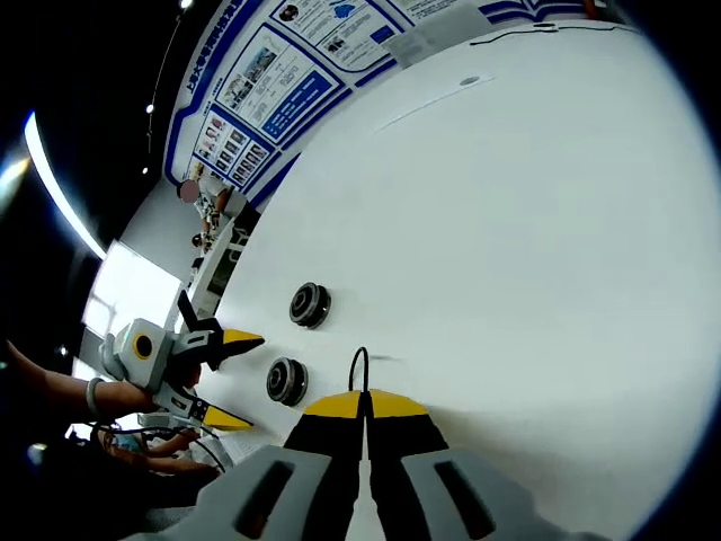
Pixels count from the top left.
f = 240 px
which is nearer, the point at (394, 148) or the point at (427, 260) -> The point at (427, 260).
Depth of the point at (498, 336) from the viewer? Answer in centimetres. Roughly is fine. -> About 11 cm.
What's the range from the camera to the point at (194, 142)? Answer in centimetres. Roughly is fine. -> About 222 cm.
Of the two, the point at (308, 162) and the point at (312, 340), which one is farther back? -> The point at (308, 162).
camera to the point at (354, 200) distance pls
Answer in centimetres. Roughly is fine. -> About 29 cm.
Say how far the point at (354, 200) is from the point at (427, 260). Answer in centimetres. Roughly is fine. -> About 16 cm.
